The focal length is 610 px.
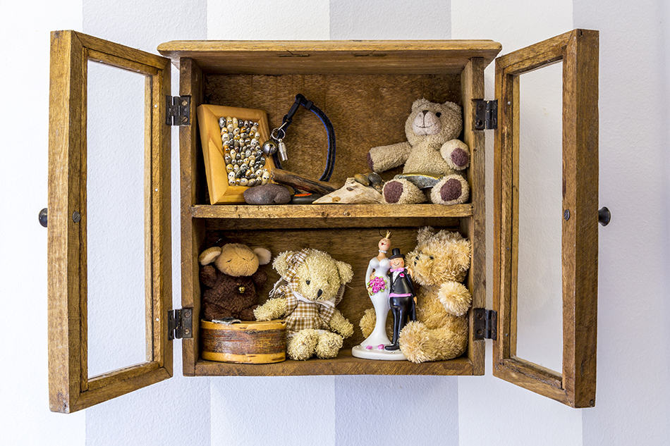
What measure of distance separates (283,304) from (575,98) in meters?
0.64

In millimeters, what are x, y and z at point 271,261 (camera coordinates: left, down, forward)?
(131, 80, 1267)

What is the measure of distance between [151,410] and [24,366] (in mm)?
285

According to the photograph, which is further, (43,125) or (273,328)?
(43,125)

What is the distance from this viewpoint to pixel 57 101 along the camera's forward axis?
35.1 inches

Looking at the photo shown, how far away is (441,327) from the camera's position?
3.75ft

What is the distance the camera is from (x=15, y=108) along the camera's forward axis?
1.31 m

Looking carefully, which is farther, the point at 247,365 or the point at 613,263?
the point at 613,263

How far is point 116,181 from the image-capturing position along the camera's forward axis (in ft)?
3.86

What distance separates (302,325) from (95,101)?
55 cm

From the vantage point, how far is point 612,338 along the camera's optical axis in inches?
51.1

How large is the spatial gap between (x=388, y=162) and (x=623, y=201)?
52cm

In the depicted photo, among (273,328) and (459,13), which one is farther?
(459,13)

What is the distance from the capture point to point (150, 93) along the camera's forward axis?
1.08 metres

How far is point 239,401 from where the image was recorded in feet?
4.37

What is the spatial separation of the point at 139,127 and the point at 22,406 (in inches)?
26.2

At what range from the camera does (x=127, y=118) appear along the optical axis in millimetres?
1166

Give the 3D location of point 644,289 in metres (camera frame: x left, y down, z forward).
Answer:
(-0.66, 0.14, 1.30)

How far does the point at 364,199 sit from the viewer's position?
1.12 m

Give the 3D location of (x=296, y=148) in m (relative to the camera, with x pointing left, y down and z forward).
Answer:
(0.08, -0.15, 1.26)

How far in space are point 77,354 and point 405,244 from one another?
0.65 meters
